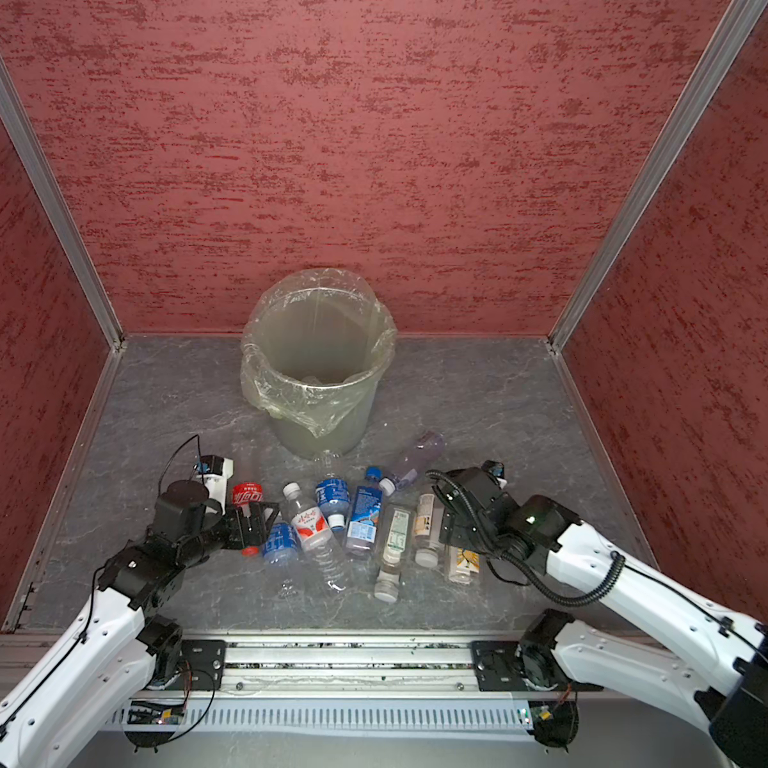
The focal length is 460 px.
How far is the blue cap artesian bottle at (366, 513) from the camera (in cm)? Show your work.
Opposite edges: (358, 559), (373, 467)
Physical size ≈ 18.3 cm
Apparent size = sqrt((373 - 358)^2 + (559 - 467)^2) = 93 px
Depth = focal length * physical size / apparent size = 460 * 18.3 / 93 = 90.5 cm
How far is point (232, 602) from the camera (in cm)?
82.7
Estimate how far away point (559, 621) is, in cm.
66.9
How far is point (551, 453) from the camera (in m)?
1.021
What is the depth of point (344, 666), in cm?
77.3
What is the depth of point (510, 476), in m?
0.986
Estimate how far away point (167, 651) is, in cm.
66.1
